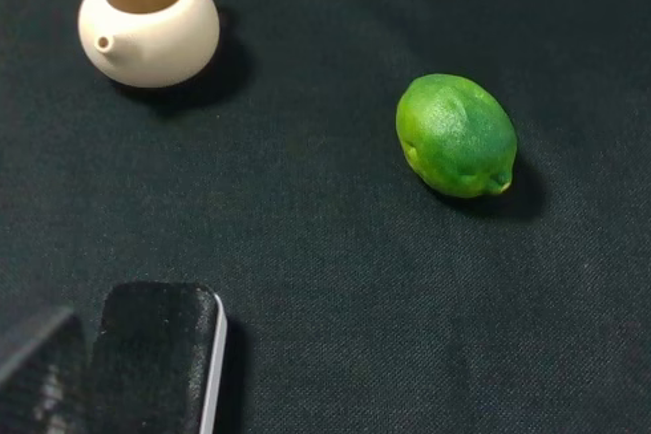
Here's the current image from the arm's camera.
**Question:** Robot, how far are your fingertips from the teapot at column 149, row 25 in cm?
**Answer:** 40.1cm

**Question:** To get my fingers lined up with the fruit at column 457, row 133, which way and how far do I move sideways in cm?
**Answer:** right by 5.4cm

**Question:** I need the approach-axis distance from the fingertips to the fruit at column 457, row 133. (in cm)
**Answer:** 31.6cm

